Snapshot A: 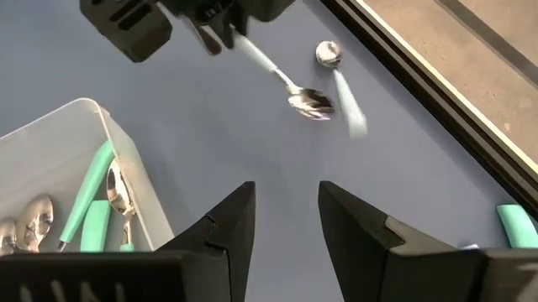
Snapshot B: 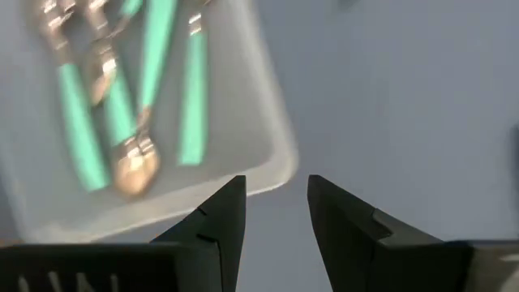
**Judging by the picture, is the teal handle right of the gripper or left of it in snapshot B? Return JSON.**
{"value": "left"}

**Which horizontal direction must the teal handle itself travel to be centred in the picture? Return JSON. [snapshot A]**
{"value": "left"}

